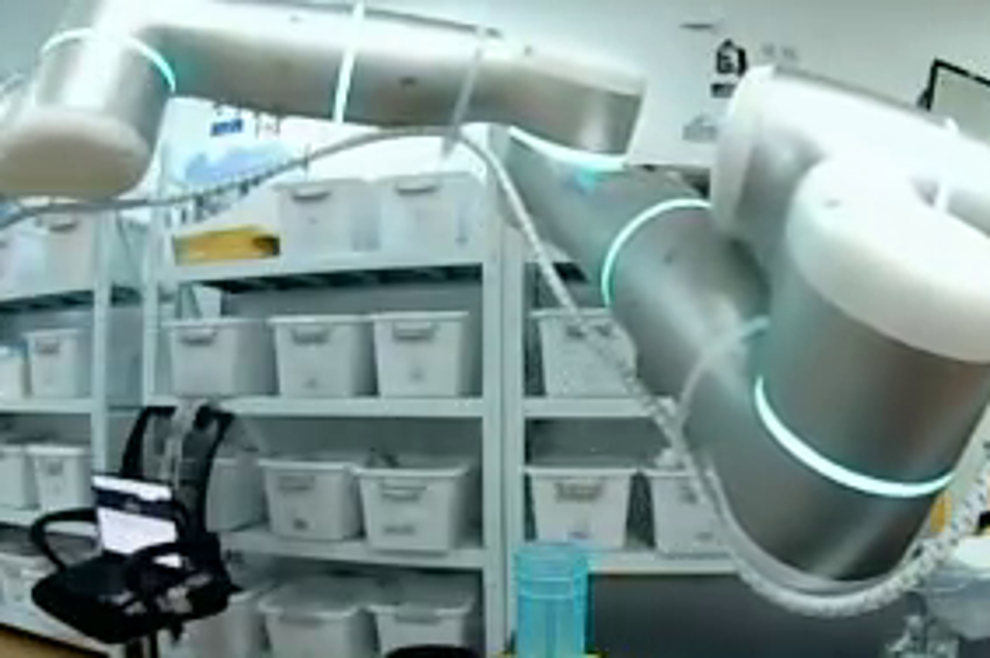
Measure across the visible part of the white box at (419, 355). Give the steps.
Actual size ~ 29.0 cm
Edge pixels: (376, 355), (477, 355)
Apparent size = 477 - 376 = 101 px
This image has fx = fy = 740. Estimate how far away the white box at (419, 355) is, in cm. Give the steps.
Distance from the camera = focal length * actual size / apparent size = 740 * 29.0 / 101 = 212.5 cm
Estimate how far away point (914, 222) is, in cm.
25.3
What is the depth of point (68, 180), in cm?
45.2
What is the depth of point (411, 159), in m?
2.550
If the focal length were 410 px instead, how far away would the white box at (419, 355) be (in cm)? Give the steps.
Distance from the camera = focal length * actual size / apparent size = 410 * 29.0 / 101 = 117.7 cm
